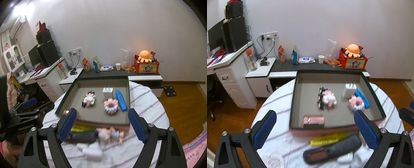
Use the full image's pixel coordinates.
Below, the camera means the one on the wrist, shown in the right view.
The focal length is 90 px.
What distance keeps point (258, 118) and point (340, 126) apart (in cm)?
25.6

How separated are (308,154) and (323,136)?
0.217ft

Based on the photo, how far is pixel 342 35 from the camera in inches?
39.26

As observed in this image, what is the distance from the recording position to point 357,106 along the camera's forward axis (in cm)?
27.3

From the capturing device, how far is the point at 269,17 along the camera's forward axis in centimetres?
81.4

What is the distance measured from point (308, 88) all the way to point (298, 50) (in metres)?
0.89

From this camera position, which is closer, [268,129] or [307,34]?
[268,129]

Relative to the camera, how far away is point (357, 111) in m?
0.10

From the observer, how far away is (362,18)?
0.83 m

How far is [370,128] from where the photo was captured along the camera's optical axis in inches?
2.65

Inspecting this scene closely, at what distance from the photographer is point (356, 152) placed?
0.18 meters

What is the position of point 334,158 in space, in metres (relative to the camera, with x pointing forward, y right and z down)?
(0.178, 0.060, 0.192)

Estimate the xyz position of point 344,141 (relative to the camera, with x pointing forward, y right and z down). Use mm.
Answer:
(194, 84, 147)

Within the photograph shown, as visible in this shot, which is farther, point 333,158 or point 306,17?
point 306,17

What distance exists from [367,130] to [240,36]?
3.999ft

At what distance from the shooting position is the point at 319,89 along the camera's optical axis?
354 mm

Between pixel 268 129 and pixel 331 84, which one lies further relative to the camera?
pixel 331 84
